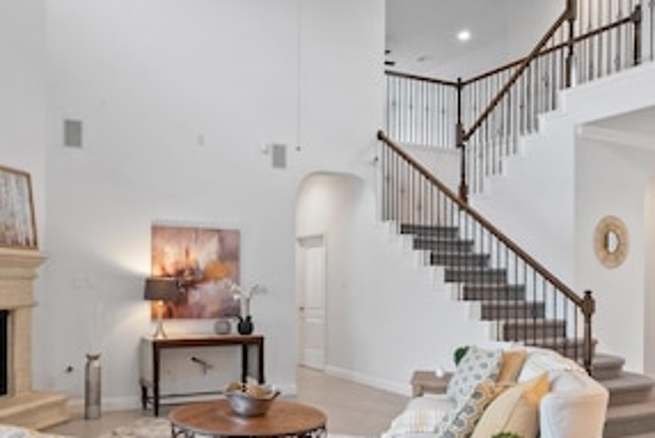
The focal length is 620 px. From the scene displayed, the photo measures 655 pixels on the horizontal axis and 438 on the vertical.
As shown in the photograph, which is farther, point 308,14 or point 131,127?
point 308,14

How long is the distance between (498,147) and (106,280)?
5507 mm

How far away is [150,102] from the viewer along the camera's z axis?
6775 mm

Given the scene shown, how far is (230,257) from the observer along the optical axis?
7.15m

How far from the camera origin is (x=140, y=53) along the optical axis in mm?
6784

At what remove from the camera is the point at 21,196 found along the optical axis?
5.50 m

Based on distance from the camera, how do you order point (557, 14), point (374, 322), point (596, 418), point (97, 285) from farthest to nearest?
point (557, 14)
point (374, 322)
point (97, 285)
point (596, 418)

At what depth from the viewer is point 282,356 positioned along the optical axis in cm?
732

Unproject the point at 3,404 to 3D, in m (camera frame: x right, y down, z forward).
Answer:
(-2.75, 1.57, 4.81)

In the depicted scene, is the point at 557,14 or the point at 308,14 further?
the point at 557,14

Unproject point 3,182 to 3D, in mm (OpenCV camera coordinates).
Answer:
(-2909, -326, 5268)

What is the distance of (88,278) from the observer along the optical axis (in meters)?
6.20

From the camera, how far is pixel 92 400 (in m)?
5.68

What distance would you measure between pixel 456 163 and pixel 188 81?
4.42 metres

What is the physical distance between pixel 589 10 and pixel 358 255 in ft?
16.7

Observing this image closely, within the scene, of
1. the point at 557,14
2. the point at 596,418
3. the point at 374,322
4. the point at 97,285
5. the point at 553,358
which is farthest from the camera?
the point at 557,14

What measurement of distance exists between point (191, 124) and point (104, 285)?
206 cm

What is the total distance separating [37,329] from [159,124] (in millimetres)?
2555

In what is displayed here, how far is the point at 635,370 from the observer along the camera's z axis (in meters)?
7.65

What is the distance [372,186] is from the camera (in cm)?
827

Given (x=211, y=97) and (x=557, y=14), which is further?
(x=557, y=14)

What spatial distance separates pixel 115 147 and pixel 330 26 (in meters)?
3.30

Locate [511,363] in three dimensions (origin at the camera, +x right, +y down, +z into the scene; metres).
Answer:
(1.07, 0.88, 3.86)
